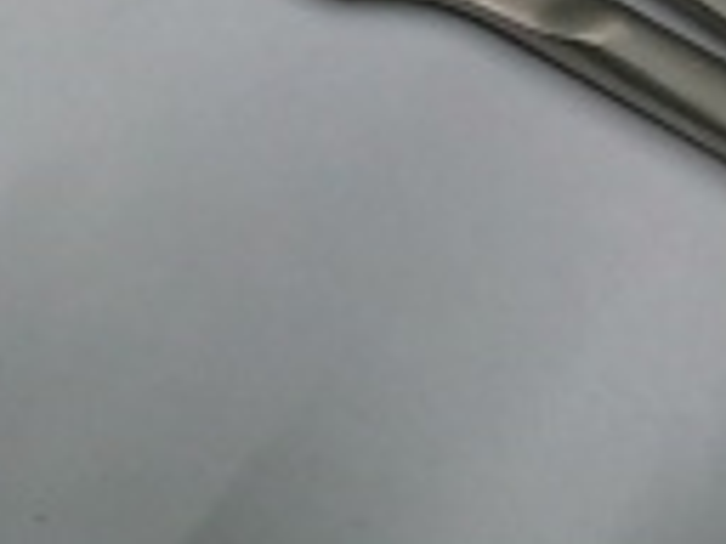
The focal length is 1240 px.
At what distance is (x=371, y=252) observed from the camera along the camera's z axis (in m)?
0.15

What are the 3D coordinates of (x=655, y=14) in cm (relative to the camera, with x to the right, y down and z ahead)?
(4.0, -3.5, 16.5)

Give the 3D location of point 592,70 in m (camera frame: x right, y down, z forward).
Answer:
(0.030, -0.026, 0.156)

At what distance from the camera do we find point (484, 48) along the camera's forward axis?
0.16 m

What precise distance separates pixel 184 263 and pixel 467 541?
0.04m

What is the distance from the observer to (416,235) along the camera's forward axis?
0.15 m

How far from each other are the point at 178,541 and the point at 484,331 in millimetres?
40

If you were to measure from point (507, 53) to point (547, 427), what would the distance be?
52 mm

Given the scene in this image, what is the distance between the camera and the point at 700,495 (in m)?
0.13

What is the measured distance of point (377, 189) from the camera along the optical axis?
151mm

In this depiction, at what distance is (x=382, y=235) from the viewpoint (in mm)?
148

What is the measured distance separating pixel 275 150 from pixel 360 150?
11 millimetres

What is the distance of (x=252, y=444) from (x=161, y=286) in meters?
0.02

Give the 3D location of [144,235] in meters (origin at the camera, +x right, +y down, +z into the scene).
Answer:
(-0.026, -0.005, 0.148)

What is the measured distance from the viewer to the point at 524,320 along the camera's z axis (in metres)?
0.14

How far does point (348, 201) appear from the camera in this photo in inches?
5.93

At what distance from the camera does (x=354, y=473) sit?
0.441 feet

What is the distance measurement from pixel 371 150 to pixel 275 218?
0.050ft
